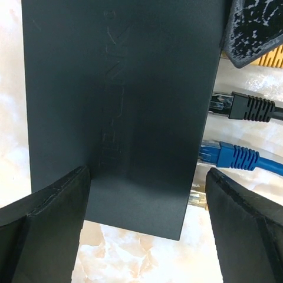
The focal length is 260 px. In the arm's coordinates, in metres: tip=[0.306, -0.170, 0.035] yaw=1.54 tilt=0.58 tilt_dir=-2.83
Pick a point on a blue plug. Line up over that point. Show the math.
Blue plug: pixel (230, 156)
Going straight down, the gripper lands at: (145, 174)
Gap right in the image ≈ 0.048 m
Gap up in the image ≈ 0.012 m
Image right, in the arm's axes = (cos(yaw), sin(yaw)) = (cos(1.54), sin(1.54)) = (0.031, 1.000)
Image up, in the arm's axes = (-sin(yaw), cos(yaw)) = (-1.000, 0.031)
Move = gap right · image right + gap up · image up = 0.048 · (0.031, 1.000) + 0.012 · (-1.000, 0.031) = (-0.011, 0.048) m
Target = tip + move = (0.306, -0.170) + (-0.011, 0.048) = (0.295, -0.122) m
Length of the move = √((-0.011)² + 0.048²) = 0.049 m
Lined up before the move (within 0.02 m)? 0.049 ≥ 0.02, so no
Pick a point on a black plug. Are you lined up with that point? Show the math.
Black plug: pixel (245, 108)
Going straight down, the gripper lands at: (145, 174)
Gap right in the image ≈ 0.052 m
Gap up in the image ≈ 0.040 m
Image right, in the arm's axes = (cos(yaw), sin(yaw)) = (cos(1.54), sin(1.54)) = (0.031, 1.000)
Image up, in the arm's axes = (-sin(yaw), cos(yaw)) = (-1.000, 0.031)
Move = gap right · image right + gap up · image up = 0.052 · (0.031, 1.000) + 0.040 · (-1.000, 0.031) = (-0.038, 0.053) m
Target = tip + move = (0.306, -0.170) + (-0.038, 0.053) = (0.268, -0.117) m
Length of the move = √((-0.038)² + 0.053²) = 0.065 m
Lined up (within 0.02 m)? 0.065 ≥ 0.02, so no
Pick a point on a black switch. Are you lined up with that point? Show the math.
Black switch: pixel (121, 106)
Going straight down, the gripper lands at: (145, 174)
Gap right in the image ≈ -0.011 m
Gap up in the image ≈ 0.041 m
Image right, in the arm's axes = (cos(yaw), sin(yaw)) = (cos(1.54), sin(1.54)) = (0.031, 1.000)
Image up, in the arm's axes = (-sin(yaw), cos(yaw)) = (-1.000, 0.031)
Move = gap right · image right + gap up · image up = -0.011 · (0.031, 1.000) + 0.041 · (-1.000, 0.031) = (-0.041, -0.010) m
Target = tip + move = (0.306, -0.170) + (-0.041, -0.010) = (0.265, -0.180) m
Length of the move = √((-0.041)² + (-0.010)²) = 0.042 m
Lined up (within 0.02 m)? 0.042 ≥ 0.02, so no
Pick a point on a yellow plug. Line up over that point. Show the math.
Yellow plug: pixel (278, 57)
Going straight down, the gripper lands at: (145, 174)
Gap right in the image ≈ 0.066 m
Gap up in the image ≈ 0.065 m
Image right, in the arm's axes = (cos(yaw), sin(yaw)) = (cos(1.54), sin(1.54)) = (0.031, 1.000)
Image up, in the arm's axes = (-sin(yaw), cos(yaw)) = (-1.000, 0.031)
Move = gap right · image right + gap up · image up = 0.066 · (0.031, 1.000) + 0.065 · (-1.000, 0.031) = (-0.063, 0.068) m
Target = tip + move = (0.306, -0.170) + (-0.063, 0.068) = (0.243, -0.102) m
Length of the move = √((-0.063)² + 0.068²) = 0.093 m
Lined up before the move (within 0.02 m)? 0.093 ≥ 0.02, so no
